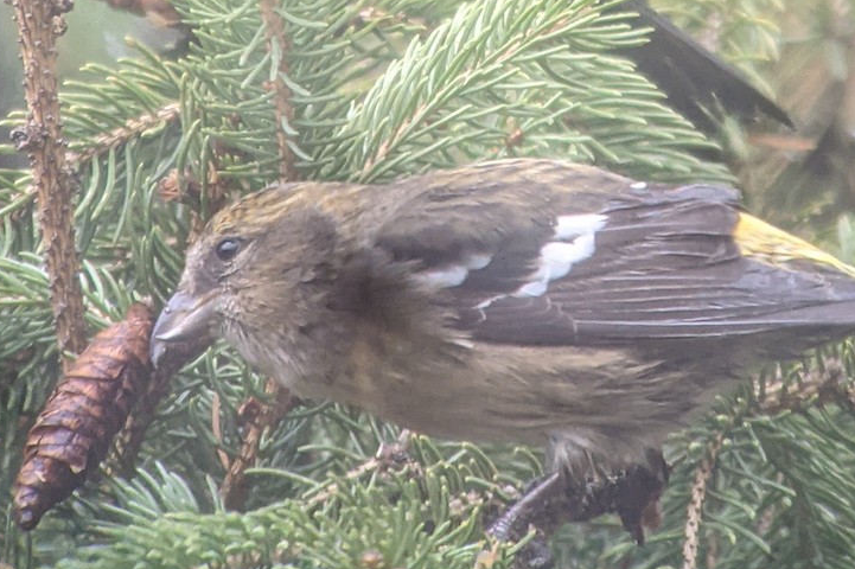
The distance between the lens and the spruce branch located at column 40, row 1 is 32 cm.
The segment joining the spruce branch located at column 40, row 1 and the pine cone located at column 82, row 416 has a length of 7 cm.
